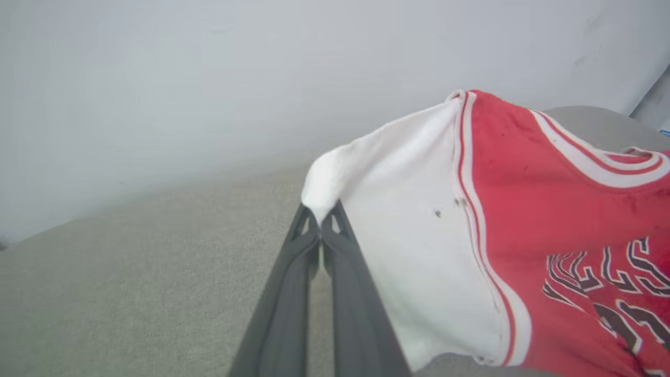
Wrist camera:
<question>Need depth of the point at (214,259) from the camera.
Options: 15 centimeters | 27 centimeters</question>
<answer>27 centimeters</answer>
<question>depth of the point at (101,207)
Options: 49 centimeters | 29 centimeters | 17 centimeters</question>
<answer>49 centimeters</answer>
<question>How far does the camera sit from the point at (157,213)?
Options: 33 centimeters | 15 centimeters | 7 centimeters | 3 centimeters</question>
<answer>33 centimeters</answer>
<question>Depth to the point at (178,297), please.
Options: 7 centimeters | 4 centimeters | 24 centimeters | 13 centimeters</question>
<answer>24 centimeters</answer>
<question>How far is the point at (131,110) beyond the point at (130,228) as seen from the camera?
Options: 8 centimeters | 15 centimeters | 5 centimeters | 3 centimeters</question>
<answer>8 centimeters</answer>
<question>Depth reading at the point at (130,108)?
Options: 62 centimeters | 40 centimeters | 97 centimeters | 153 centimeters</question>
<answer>40 centimeters</answer>
